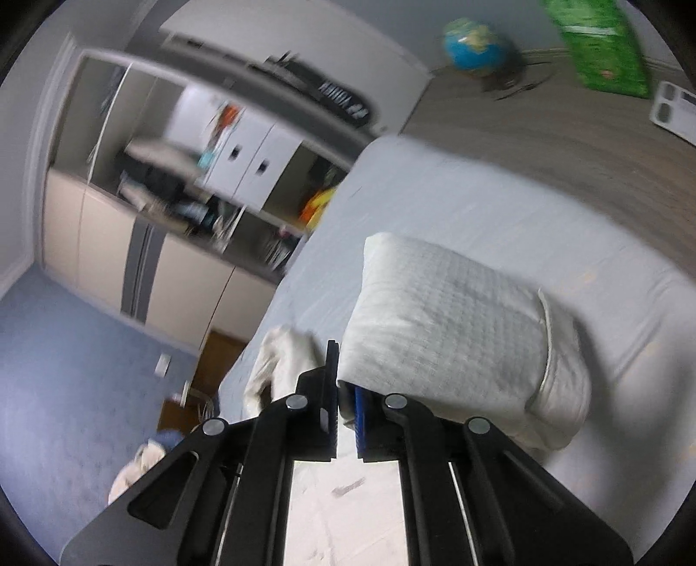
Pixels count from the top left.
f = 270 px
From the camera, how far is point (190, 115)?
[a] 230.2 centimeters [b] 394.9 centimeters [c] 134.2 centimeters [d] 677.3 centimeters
c
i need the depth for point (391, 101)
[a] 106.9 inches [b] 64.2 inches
b
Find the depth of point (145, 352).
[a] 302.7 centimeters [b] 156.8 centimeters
b
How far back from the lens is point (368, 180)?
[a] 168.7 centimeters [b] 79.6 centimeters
b
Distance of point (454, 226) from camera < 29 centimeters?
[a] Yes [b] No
b
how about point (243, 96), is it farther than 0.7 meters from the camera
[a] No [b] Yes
b
